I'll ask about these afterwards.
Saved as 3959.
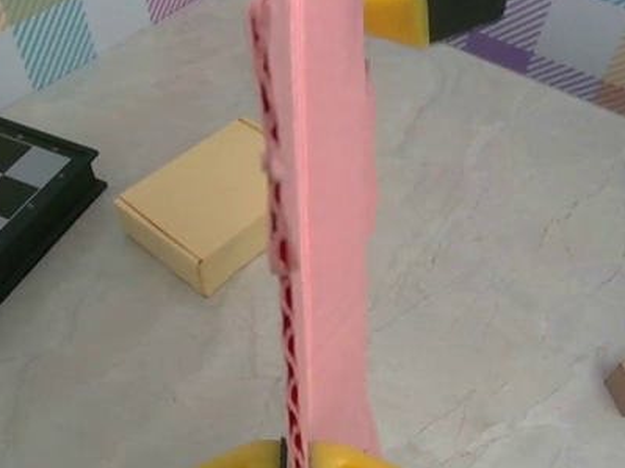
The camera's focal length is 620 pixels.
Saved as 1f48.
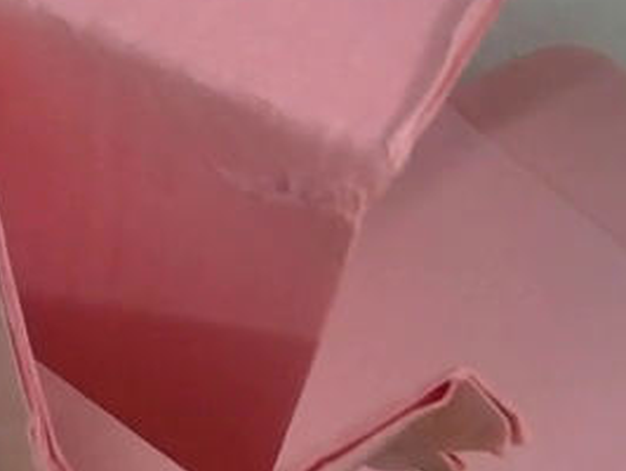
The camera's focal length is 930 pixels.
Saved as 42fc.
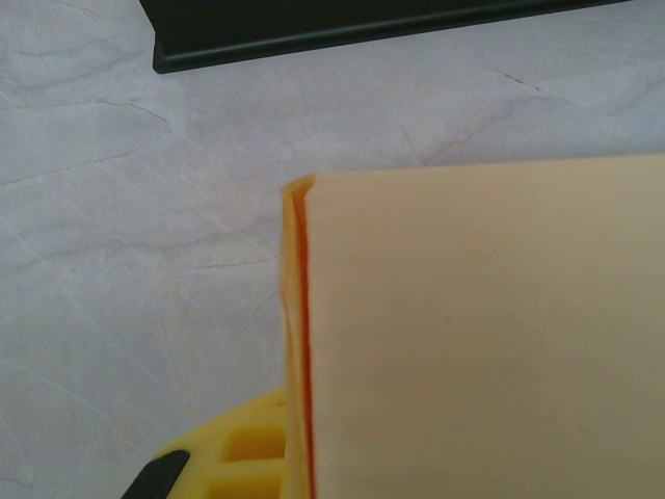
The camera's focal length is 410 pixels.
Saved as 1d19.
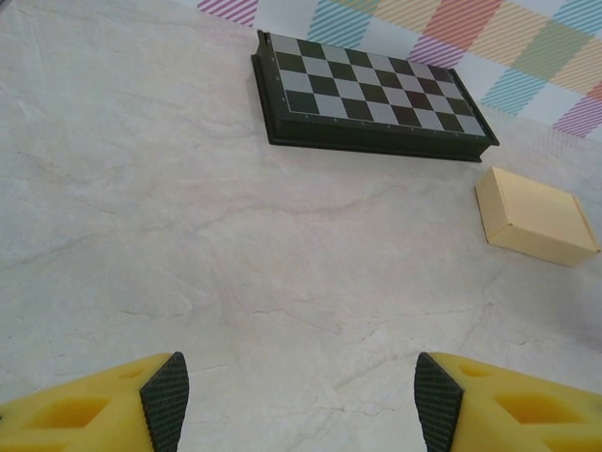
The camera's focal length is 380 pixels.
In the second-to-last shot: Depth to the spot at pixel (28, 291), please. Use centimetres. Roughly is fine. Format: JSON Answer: {"answer_cm": 15}
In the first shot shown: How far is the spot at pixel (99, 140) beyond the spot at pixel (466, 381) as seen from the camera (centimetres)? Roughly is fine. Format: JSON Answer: {"answer_cm": 16}
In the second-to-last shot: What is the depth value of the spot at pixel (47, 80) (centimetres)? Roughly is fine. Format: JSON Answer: {"answer_cm": 21}
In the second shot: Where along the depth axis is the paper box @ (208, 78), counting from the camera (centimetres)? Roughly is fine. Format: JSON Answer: {"answer_cm": 7}
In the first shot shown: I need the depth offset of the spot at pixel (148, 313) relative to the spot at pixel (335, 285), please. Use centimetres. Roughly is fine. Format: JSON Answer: {"answer_cm": 37}
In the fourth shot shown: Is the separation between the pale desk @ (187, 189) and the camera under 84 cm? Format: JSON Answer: {"answer": true}
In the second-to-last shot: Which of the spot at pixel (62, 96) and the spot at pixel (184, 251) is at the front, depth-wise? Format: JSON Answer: {"answer": "spot at pixel (184, 251)"}
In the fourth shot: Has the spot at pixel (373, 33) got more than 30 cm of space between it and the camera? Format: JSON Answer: {"answer": true}
